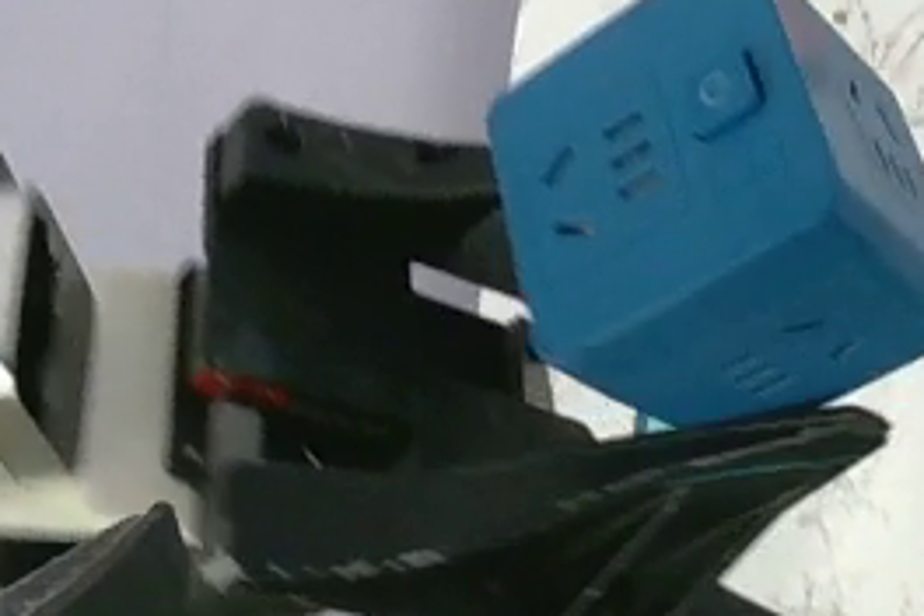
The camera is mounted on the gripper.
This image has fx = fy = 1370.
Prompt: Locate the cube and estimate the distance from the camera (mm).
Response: [729, 232], 213 millimetres

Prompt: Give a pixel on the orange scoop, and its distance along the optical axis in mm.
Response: No orange scoop in view, so I can't say.

